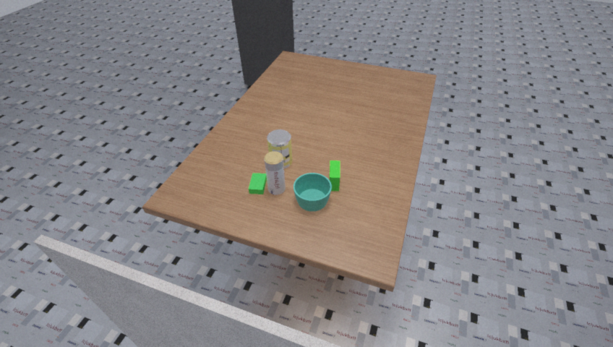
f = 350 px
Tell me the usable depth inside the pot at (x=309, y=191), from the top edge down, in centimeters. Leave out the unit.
5.6

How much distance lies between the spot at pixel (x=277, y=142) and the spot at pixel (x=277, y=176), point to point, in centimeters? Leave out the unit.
11.7

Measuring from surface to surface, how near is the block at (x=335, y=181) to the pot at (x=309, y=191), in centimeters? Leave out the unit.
0.7

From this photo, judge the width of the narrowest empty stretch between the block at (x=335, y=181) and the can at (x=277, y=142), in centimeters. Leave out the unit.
12.9

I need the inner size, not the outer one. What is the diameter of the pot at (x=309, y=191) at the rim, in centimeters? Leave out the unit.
10.1

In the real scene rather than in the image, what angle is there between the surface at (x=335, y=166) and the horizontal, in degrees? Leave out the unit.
0

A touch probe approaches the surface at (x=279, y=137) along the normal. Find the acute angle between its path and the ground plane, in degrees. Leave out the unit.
90

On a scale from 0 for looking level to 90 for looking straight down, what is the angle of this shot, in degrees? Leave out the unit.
45

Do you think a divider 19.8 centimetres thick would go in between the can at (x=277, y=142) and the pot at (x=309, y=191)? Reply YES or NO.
NO.

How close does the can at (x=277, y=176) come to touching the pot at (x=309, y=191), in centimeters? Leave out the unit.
3.5

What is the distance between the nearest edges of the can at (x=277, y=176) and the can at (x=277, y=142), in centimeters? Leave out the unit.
5.7

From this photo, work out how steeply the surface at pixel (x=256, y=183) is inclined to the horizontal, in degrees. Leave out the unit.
0

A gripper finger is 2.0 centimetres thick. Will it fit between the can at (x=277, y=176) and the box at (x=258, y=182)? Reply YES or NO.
NO.

